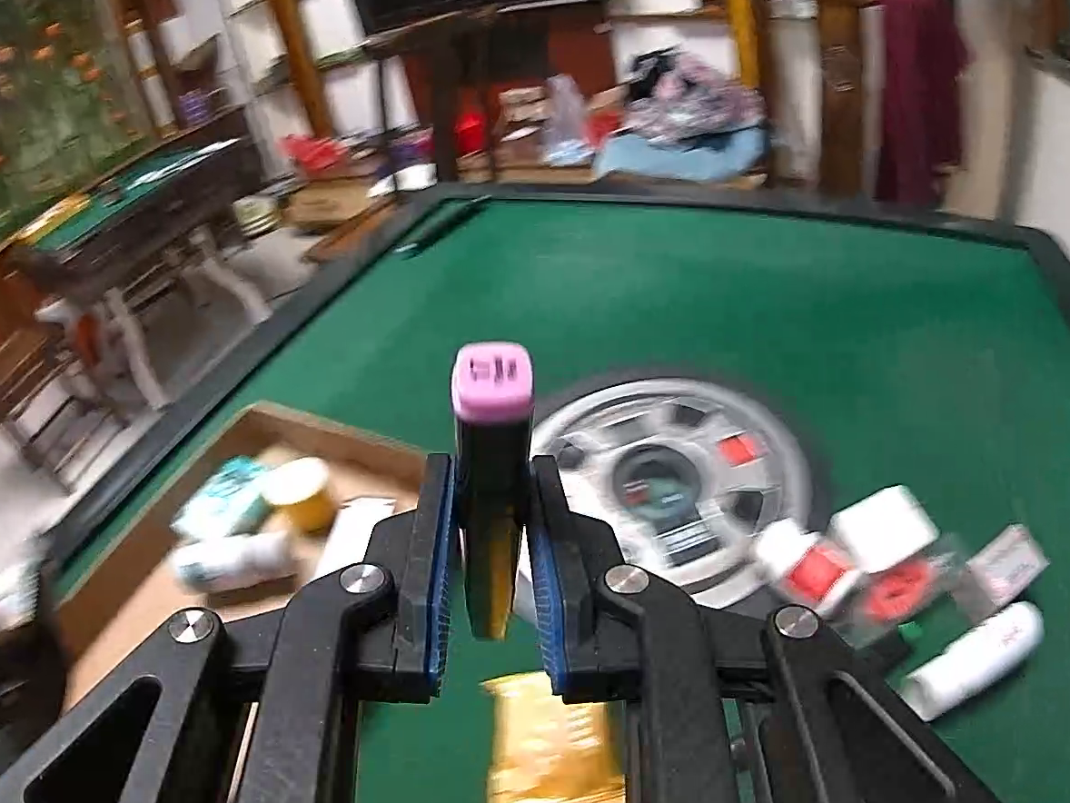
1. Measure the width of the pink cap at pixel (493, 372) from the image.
0.012 meters
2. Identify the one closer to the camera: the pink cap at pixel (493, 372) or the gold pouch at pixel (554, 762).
The pink cap
